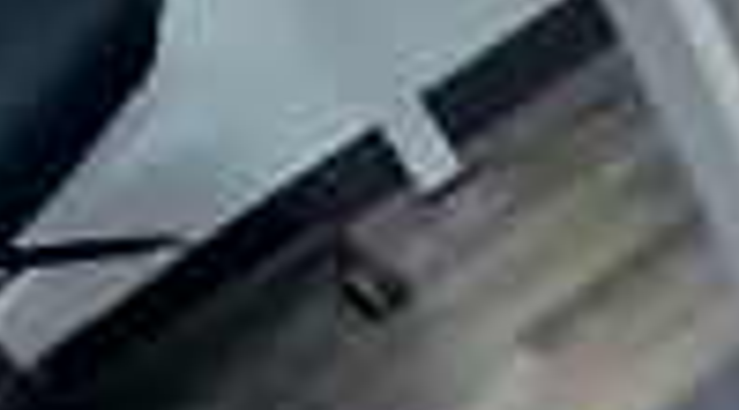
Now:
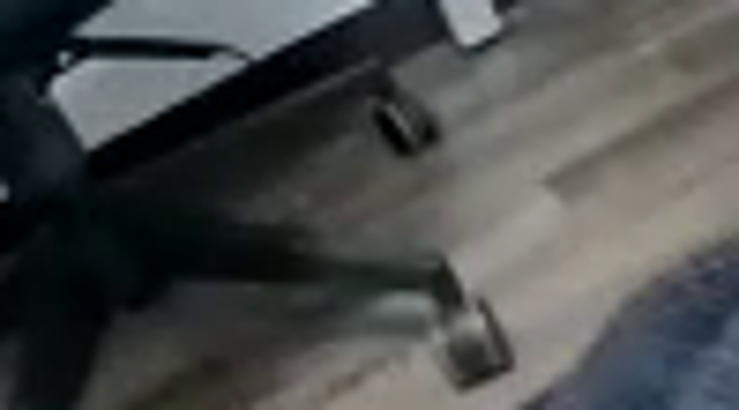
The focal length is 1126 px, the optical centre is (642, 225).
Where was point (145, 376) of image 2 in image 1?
out of view
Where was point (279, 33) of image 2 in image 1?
[226, 208]
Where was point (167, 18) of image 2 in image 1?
[102, 216]
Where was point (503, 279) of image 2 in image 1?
out of view
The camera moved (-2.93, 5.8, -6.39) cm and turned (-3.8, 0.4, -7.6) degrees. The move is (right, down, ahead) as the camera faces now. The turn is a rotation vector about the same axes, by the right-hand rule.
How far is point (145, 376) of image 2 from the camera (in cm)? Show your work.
Match in image 1: out of view, so can't triangulate
Depth by eye ≈ 96.1 cm
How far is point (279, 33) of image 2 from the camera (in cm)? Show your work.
Match in image 1: (226, 208)
Lens distortion: too large to triangulate
Depth by eye ≈ 124.3 cm
